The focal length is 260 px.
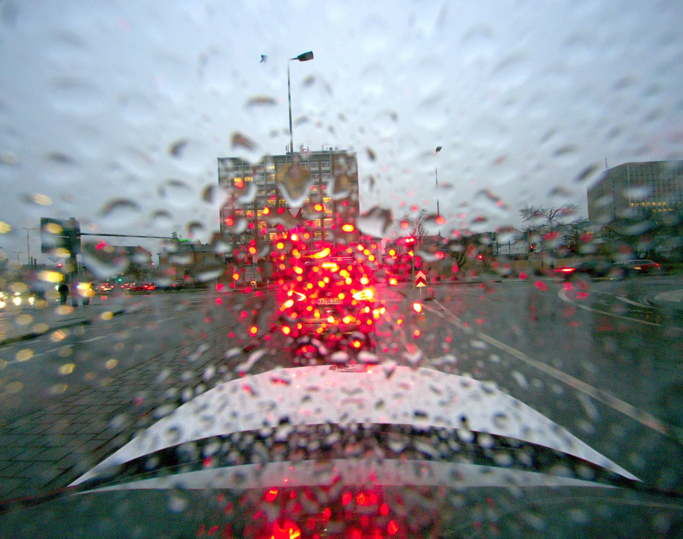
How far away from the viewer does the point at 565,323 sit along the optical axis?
257 inches

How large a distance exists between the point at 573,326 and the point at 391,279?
291 inches

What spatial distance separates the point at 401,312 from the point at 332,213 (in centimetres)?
597

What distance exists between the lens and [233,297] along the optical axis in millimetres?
28309

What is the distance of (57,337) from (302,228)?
9.03 metres

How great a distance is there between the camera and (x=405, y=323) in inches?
486

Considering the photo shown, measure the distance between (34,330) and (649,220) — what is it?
244ft

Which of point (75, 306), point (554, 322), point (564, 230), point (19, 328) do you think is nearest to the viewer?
point (554, 322)

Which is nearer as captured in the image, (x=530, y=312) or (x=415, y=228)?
(x=530, y=312)

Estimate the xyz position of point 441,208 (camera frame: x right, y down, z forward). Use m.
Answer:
(5.51, -3.41, 14.85)

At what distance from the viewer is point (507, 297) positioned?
11.6 m

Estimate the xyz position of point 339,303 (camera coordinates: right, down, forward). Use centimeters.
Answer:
(-13, 66, 485)

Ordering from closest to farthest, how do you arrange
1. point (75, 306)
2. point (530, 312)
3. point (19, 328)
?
point (530, 312), point (19, 328), point (75, 306)

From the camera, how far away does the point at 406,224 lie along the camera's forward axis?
1556 centimetres

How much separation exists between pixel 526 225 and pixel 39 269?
96.7 m

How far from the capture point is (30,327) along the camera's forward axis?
29.3 feet

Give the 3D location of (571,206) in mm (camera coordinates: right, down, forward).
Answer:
(38169, -10297, 43221)

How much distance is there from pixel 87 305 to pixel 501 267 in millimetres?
62447

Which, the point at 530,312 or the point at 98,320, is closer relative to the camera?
the point at 530,312

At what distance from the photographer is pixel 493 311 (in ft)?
27.8

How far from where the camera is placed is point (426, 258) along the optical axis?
12.4 meters

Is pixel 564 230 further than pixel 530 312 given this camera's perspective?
Yes

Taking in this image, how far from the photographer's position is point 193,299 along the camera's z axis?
2164 inches
